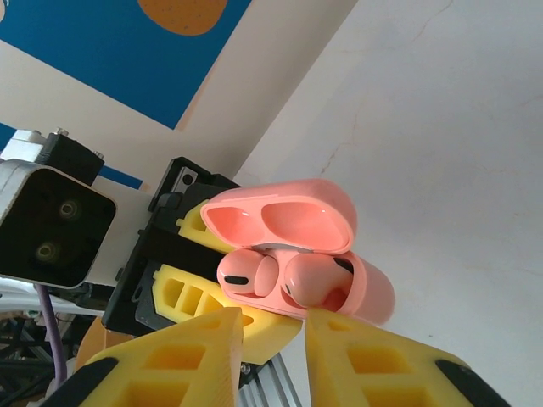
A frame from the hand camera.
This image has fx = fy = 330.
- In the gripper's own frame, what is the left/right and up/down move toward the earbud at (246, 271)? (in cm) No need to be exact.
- You'd go 1 centimetre to the left and 0 centimetres up.
